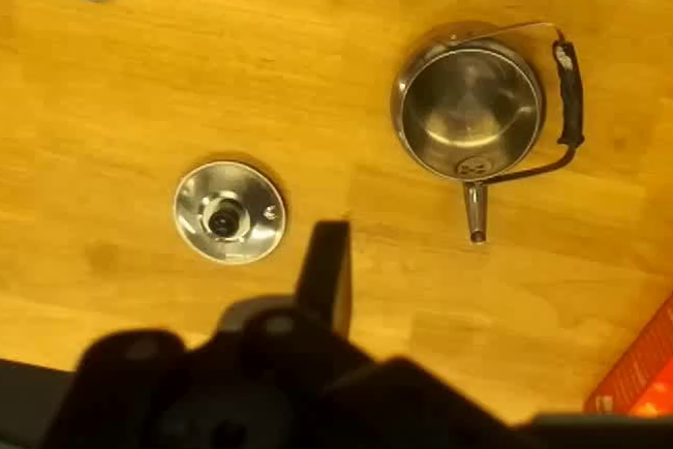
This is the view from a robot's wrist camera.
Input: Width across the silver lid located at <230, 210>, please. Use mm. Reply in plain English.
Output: The width of the silver lid located at <230, 210> is 95mm.
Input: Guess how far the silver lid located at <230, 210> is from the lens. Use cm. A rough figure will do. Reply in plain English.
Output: Along the camera's viewing axis, the silver lid located at <230, 210> is 63cm out.
